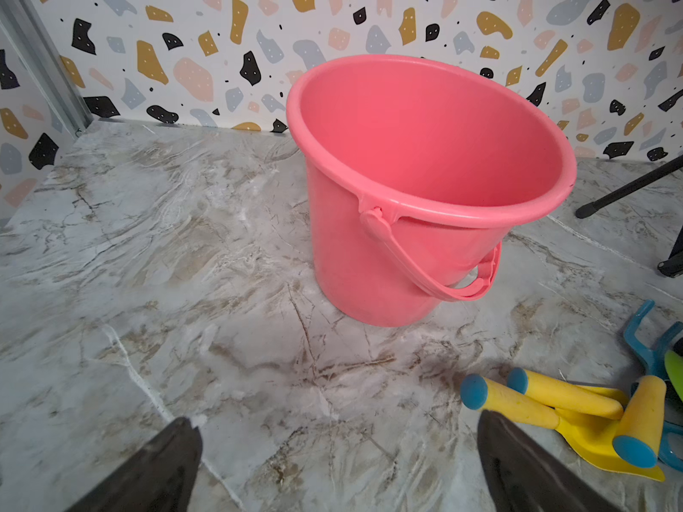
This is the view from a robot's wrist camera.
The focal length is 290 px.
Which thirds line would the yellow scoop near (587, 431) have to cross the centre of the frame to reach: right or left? Left.
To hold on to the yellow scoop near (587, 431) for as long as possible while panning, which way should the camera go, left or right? Right.
